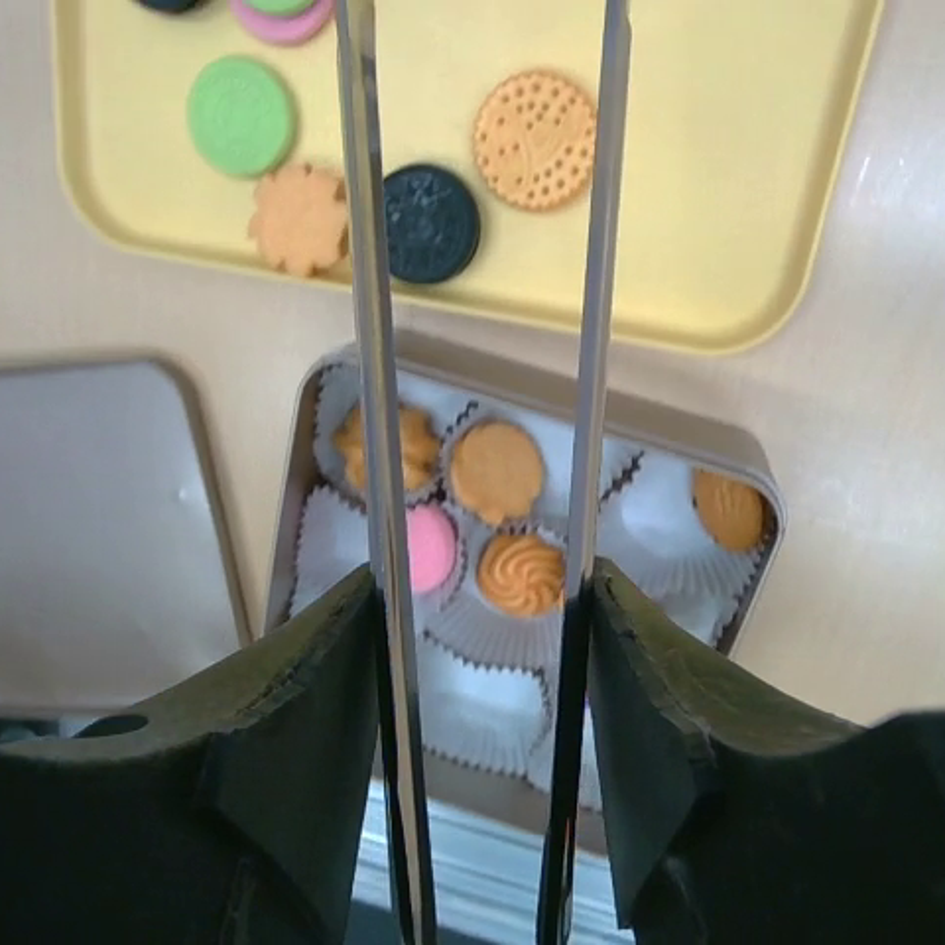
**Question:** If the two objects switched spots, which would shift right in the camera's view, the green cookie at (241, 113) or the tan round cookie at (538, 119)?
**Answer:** the green cookie

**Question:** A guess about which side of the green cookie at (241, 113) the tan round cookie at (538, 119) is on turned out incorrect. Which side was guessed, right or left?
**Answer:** left

